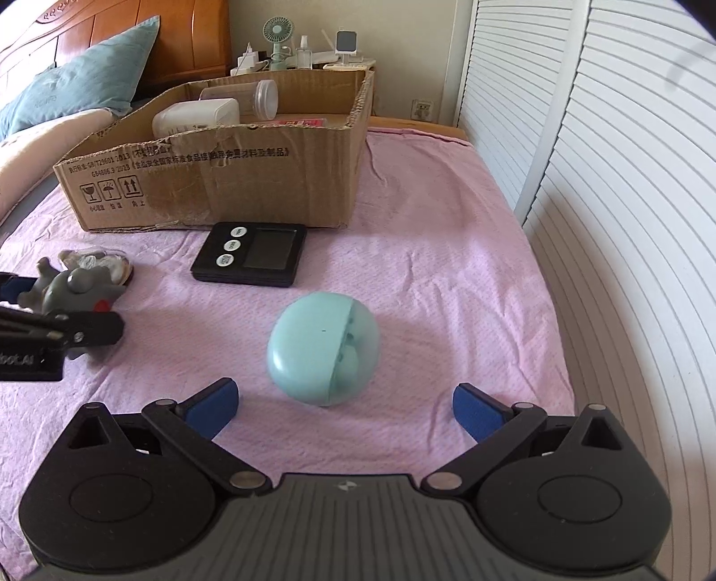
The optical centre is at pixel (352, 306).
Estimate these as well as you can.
how far is the black timer from the camera along each axis (x right, y down, z forward)? give three numbers in millimeters.
Answer: [-59, -29, 199]
